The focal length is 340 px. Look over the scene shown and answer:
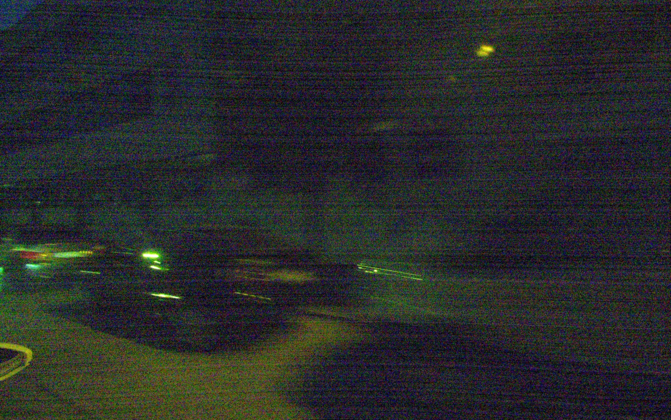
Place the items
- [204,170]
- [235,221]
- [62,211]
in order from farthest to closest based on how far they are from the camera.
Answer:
[62,211], [204,170], [235,221]

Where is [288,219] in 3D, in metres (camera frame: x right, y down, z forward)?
(-1.48, 0.11, 10.74)

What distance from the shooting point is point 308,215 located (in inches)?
409

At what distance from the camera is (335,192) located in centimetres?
986

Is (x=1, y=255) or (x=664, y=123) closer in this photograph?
(x=664, y=123)

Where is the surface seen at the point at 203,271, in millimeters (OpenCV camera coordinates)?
(-1541, 613, 3982)

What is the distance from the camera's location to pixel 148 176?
46.2ft

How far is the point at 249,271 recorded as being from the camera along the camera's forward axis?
383cm

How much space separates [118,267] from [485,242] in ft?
15.9

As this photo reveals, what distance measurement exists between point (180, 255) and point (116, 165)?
12131 millimetres

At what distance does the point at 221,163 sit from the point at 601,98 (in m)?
11.0

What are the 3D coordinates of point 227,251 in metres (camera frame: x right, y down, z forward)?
(-1.25, 0.39, 3.96)

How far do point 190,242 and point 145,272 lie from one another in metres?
0.74

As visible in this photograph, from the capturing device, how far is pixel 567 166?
204 cm

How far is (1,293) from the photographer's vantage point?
23.6ft

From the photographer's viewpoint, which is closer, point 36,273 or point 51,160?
point 36,273

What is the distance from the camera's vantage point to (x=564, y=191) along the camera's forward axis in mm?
2028

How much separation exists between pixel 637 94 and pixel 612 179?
459mm

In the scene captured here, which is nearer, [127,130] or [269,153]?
[269,153]

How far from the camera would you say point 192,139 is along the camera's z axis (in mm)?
11626

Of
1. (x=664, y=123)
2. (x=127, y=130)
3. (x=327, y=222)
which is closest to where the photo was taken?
(x=664, y=123)

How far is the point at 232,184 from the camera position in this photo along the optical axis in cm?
1200

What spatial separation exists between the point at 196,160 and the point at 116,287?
767 centimetres
